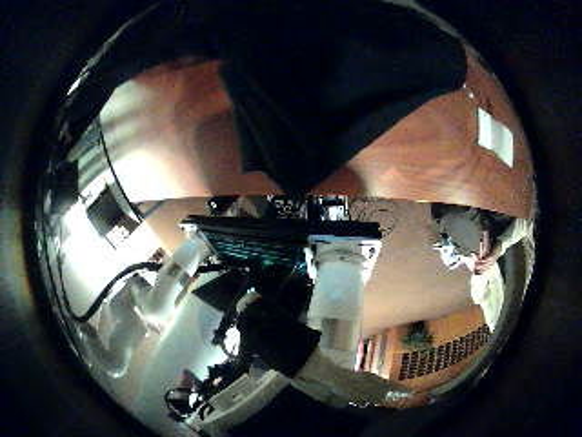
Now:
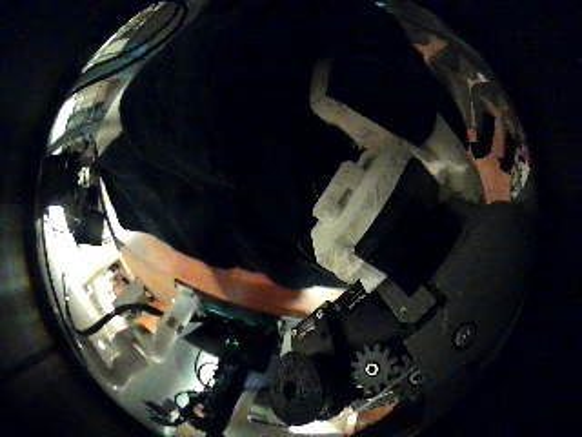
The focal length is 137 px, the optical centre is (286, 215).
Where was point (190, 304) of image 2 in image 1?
[197, 248]
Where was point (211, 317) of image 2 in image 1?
[228, 264]
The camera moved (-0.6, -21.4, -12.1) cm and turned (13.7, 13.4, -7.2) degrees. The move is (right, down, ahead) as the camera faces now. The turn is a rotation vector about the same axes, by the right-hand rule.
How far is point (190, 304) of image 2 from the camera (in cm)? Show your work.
In image 1: (197, 248)
Lens distortion: too large to triangulate
Depth by eye ≈ 40.3 cm
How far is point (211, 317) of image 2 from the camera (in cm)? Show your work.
In image 1: (228, 264)
Lens distortion: too large to triangulate
Depth by eye ≈ 48.4 cm
